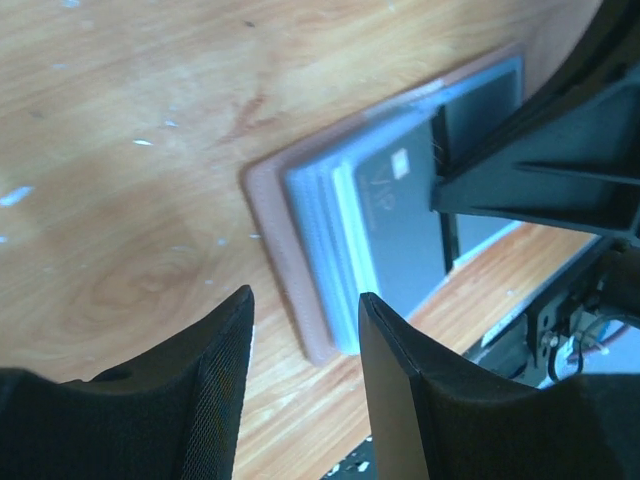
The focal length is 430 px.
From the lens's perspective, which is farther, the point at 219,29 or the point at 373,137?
the point at 373,137

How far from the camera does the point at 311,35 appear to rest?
0.154 m

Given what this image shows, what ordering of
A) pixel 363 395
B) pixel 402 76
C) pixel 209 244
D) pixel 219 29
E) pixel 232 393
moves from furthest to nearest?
pixel 363 395
pixel 402 76
pixel 209 244
pixel 219 29
pixel 232 393

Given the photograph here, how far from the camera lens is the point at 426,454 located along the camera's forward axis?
0.063 meters

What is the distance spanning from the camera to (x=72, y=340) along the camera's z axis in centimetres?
14.0

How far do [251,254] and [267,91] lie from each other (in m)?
0.061

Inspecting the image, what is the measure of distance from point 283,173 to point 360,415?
15.6 centimetres

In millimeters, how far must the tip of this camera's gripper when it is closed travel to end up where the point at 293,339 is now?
56

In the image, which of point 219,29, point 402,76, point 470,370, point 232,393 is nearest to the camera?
point 470,370

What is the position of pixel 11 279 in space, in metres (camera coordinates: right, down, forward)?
(-0.091, 0.012, 0.124)

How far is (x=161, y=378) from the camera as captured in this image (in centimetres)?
7.3

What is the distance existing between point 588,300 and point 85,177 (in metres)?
0.381

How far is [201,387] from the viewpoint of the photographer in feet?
0.244

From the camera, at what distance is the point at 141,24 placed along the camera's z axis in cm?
12.2

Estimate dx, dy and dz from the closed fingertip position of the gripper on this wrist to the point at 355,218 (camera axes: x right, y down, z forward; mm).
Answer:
(19, -29, 27)

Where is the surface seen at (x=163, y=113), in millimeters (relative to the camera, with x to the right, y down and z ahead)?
(-49, -40, 134)

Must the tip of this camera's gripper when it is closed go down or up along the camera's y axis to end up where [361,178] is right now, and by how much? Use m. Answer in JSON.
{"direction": "up", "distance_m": 0.044}

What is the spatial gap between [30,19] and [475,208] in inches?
6.84

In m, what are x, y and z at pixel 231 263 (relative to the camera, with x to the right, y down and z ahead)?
(-0.034, 0.009, 0.166)

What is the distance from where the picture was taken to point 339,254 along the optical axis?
180mm

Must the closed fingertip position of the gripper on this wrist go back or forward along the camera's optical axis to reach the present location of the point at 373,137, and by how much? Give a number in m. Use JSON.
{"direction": "forward", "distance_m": 0.023}

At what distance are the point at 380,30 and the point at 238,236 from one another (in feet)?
0.322

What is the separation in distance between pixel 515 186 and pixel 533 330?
0.625 feet

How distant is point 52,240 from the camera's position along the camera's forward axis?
0.416ft

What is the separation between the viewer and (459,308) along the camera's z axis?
0.272 meters

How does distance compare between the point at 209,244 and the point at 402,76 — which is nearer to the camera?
the point at 209,244

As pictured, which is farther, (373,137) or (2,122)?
(373,137)
